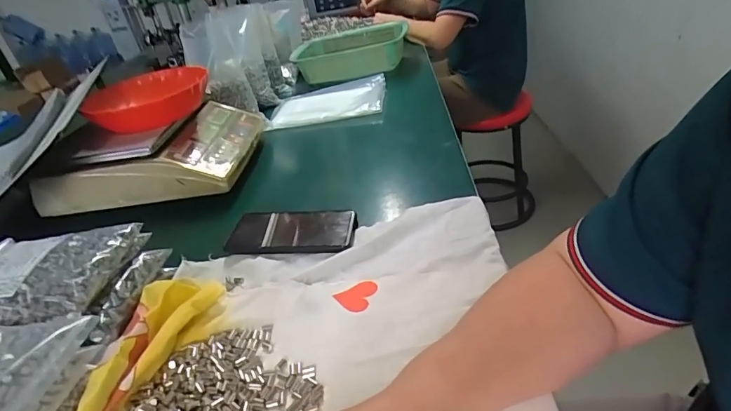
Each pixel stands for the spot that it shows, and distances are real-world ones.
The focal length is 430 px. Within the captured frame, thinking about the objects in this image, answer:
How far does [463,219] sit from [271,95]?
677 mm

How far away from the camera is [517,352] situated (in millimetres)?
286

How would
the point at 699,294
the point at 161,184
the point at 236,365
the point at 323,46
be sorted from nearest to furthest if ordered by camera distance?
1. the point at 699,294
2. the point at 236,365
3. the point at 161,184
4. the point at 323,46

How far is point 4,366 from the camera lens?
31.3cm

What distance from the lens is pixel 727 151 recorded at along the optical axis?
0.708ft

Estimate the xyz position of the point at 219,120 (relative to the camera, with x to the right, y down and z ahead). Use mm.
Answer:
(-270, -158, 793)

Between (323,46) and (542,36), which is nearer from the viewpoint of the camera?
(323,46)

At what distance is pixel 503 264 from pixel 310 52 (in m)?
0.826

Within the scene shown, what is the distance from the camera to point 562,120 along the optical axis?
1623 millimetres

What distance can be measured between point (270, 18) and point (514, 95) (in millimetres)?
836

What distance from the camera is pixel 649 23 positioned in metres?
1.584

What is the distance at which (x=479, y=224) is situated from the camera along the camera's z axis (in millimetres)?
511

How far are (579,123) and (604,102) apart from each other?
12.2 centimetres

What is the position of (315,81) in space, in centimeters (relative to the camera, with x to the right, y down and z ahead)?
(-13.3, -32.8, 113.2)

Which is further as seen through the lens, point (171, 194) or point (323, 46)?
point (323, 46)

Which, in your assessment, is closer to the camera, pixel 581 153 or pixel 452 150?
pixel 452 150

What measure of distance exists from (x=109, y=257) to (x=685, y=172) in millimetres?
489

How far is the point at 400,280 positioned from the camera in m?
0.452

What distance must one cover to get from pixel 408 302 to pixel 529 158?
1.370 metres

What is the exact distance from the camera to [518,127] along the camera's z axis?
1543 mm

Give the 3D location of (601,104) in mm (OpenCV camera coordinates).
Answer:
(916, -391, 1657)

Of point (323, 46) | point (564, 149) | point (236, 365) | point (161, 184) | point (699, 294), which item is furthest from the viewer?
point (564, 149)

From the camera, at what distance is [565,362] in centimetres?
29.8
